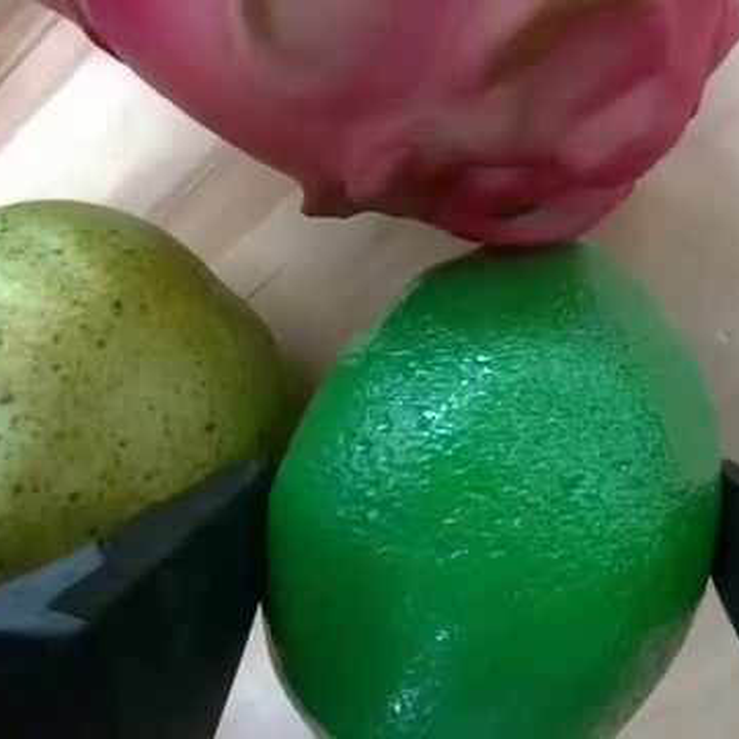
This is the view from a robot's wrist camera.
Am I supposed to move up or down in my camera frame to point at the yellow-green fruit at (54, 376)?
Move up in the image.

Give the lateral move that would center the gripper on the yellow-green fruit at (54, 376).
It comes to 6.1 cm left.

